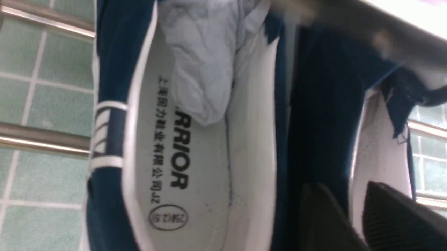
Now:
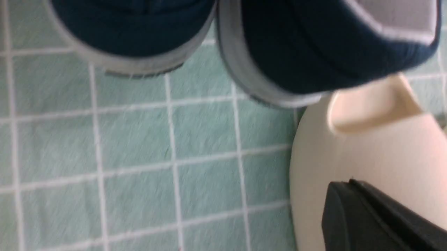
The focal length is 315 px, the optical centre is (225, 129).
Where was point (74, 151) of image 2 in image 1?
out of view
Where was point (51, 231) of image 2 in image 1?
out of view
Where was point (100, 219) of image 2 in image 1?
out of view
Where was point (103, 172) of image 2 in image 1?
out of view
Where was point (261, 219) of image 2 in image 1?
out of view
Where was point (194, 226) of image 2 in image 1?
out of view
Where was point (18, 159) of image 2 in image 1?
out of view
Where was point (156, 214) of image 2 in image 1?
out of view
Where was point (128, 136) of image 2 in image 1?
out of view
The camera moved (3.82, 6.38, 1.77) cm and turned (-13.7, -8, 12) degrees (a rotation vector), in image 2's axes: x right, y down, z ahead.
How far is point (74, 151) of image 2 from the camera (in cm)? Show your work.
Same point in image 1: out of view, so can't triangulate
Depth by eye ≈ 20.4 cm
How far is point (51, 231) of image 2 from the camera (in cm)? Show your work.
Same point in image 1: out of view, so can't triangulate
Depth by eye ≈ 19.7 cm
